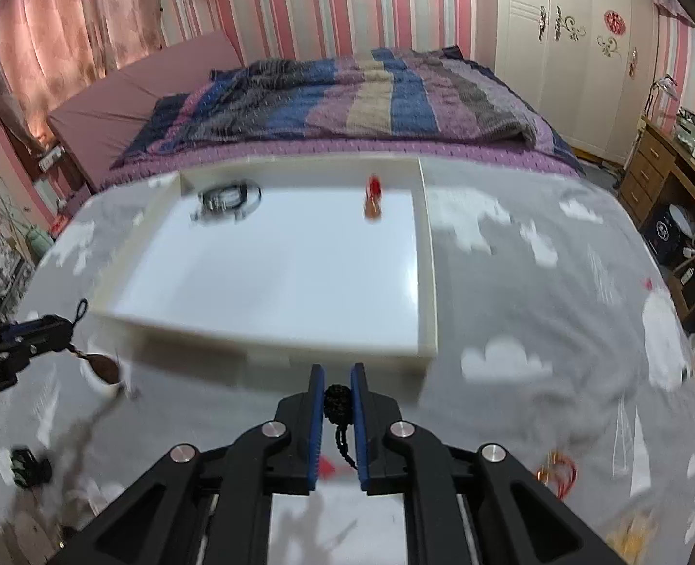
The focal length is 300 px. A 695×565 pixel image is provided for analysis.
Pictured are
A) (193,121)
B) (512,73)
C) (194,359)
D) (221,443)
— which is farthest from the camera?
(512,73)

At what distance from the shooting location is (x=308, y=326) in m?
0.236

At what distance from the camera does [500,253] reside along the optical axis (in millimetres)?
267

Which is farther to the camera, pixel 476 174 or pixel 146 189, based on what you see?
pixel 146 189

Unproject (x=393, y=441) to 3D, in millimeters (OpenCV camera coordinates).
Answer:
(12, 41, 69)

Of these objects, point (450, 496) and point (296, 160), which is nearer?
point (450, 496)

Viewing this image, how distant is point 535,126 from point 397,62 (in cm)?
119.1

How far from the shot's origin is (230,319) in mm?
244

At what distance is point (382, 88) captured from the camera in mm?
1205

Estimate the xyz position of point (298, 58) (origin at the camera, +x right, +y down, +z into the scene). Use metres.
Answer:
(-0.427, -2.092, 2.176)

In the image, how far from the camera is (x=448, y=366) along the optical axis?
0.209m

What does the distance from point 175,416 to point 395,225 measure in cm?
27.2

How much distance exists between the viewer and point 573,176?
31.88 inches

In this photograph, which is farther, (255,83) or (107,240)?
(255,83)

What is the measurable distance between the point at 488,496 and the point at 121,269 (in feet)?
1.206

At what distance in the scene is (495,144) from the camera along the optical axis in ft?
2.892

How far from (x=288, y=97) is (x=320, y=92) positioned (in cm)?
15.9

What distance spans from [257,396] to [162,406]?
8.8 centimetres

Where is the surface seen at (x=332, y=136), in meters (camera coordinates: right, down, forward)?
(-0.049, -0.517, 0.970)

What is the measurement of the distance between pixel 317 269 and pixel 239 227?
0.114 metres

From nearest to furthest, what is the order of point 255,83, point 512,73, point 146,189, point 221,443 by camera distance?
point 221,443 → point 146,189 → point 255,83 → point 512,73

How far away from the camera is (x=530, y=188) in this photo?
0.332m

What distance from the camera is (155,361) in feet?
0.723
